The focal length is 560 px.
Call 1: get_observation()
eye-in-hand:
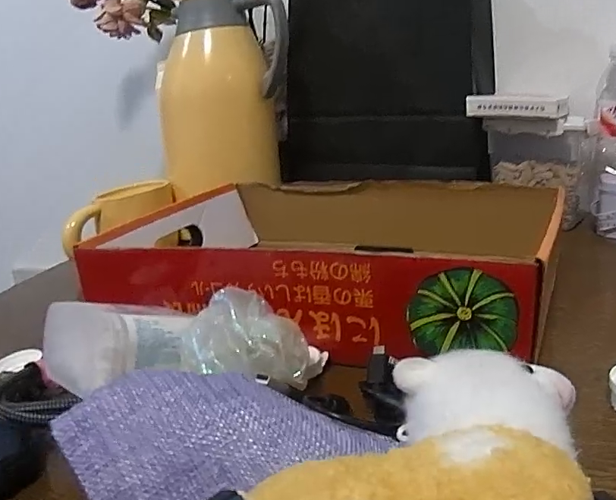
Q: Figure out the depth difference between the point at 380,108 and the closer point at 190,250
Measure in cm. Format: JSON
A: {"value_cm": 34.0}
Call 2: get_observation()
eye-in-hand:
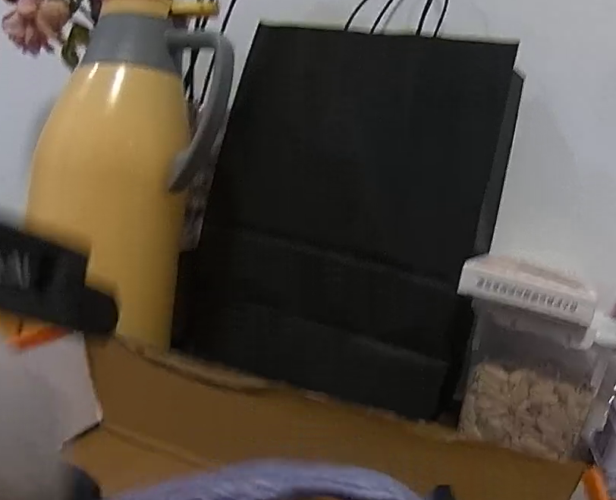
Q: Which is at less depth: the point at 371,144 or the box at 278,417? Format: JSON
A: {"value": "box at 278,417"}
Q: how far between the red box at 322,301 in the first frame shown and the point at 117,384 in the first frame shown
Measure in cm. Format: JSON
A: {"value_cm": 15.3}
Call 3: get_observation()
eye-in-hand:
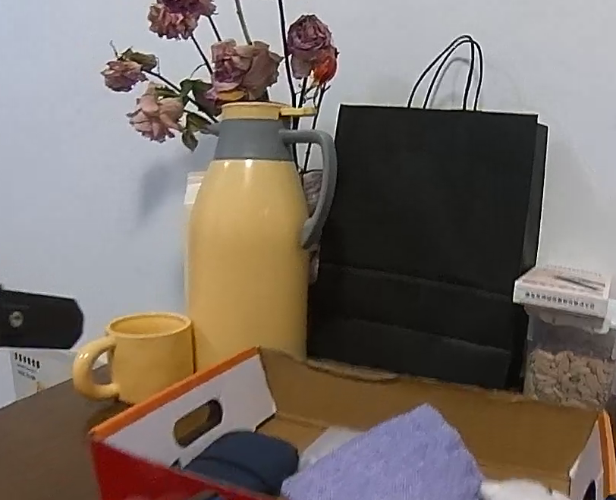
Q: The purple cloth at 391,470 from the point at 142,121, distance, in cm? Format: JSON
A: {"value_cm": 52.0}
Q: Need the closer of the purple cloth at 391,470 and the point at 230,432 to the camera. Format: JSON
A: {"value": "purple cloth at 391,470"}
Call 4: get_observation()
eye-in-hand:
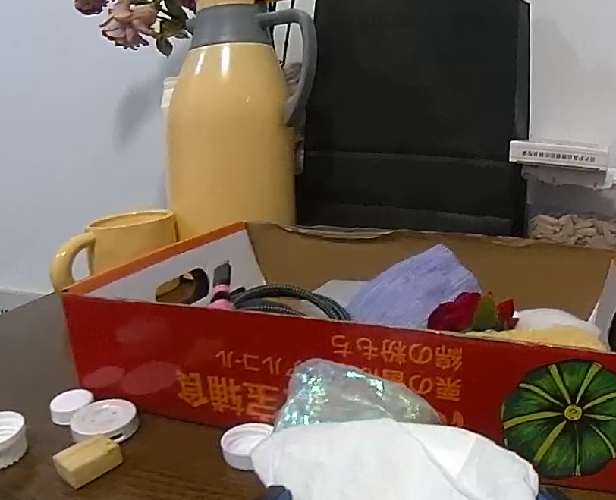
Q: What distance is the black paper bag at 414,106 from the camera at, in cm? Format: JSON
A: {"value_cm": 61.5}
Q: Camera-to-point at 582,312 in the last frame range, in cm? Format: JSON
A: {"value_cm": 41.0}
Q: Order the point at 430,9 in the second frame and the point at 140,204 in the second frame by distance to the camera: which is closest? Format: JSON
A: {"value": "point at 140,204 in the second frame"}
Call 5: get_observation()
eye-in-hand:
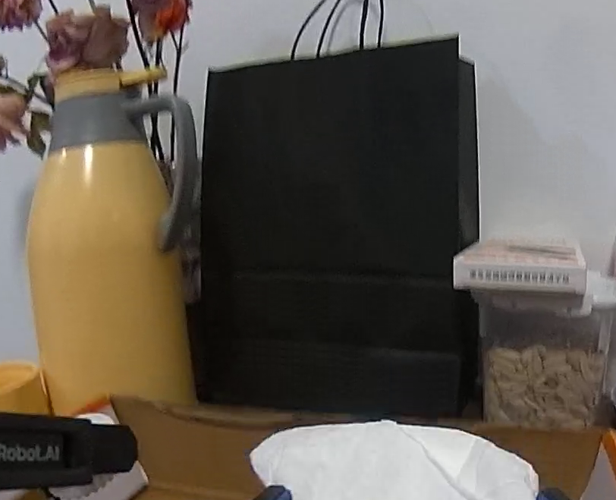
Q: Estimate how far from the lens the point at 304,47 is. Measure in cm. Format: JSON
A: {"value_cm": 60.0}
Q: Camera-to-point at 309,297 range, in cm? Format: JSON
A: {"value_cm": 50.3}
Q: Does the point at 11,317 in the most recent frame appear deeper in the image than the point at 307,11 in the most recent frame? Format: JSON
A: {"value": true}
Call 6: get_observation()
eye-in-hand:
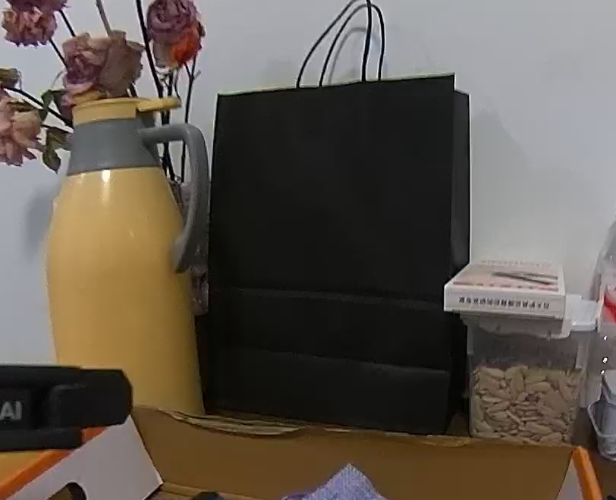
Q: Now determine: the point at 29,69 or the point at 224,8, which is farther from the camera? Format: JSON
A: {"value": "point at 29,69"}
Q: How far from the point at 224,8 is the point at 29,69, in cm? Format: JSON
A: {"value_cm": 38.8}
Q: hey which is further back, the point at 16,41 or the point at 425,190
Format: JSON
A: {"value": "point at 16,41"}
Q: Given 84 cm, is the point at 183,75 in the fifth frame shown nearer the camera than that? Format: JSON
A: {"value": true}
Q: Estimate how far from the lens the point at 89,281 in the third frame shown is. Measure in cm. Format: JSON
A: {"value_cm": 112.8}
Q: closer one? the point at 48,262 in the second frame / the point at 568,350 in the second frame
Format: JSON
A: {"value": "point at 48,262 in the second frame"}
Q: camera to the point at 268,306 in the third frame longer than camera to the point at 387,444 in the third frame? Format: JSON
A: {"value": true}
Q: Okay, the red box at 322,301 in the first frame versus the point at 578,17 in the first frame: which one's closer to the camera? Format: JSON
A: {"value": "red box at 322,301 in the first frame"}
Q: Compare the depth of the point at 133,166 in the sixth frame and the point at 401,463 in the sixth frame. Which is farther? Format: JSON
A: {"value": "point at 133,166 in the sixth frame"}
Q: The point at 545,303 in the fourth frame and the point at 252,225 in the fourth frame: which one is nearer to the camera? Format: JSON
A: {"value": "point at 545,303 in the fourth frame"}
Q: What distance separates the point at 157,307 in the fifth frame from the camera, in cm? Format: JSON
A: {"value_cm": 44.9}
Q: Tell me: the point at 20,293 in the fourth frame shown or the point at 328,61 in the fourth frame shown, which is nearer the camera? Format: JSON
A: {"value": "point at 328,61 in the fourth frame shown"}
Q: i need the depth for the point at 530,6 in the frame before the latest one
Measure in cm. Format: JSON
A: {"value_cm": 50.0}
